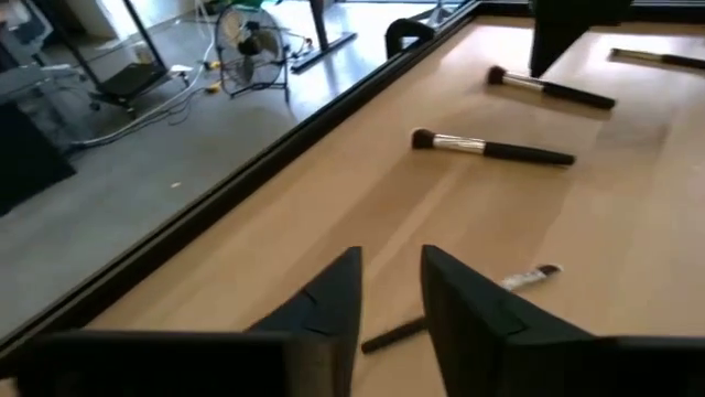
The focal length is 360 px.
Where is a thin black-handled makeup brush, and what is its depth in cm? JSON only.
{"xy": [500, 76], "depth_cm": 42.1}
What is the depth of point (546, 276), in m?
0.226
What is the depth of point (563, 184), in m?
0.283
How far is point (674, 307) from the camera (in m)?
0.200
